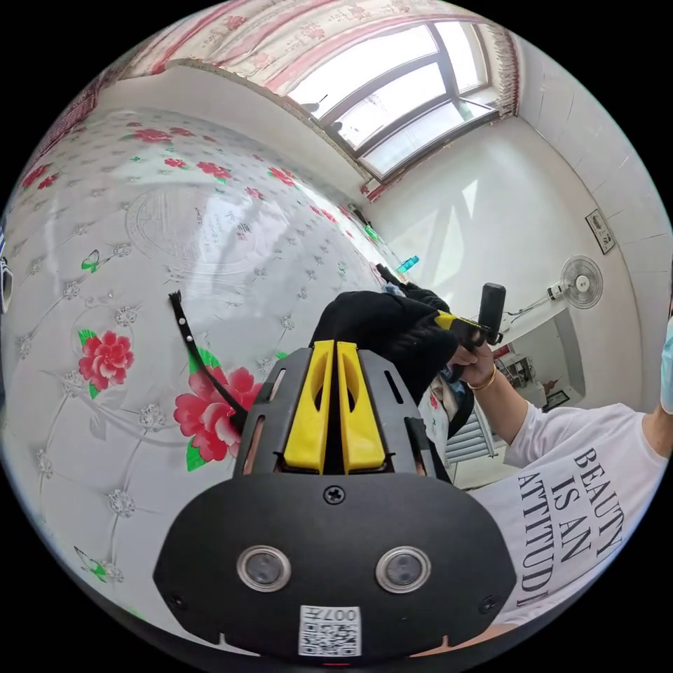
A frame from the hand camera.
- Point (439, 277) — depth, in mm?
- 1982 millimeters
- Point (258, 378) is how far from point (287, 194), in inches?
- 39.1 inches
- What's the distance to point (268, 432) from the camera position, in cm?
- 6.8 centimeters
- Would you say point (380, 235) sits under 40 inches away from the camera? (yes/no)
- no
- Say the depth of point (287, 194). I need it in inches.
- 32.9 inches
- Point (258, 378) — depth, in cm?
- 31.1 centimeters
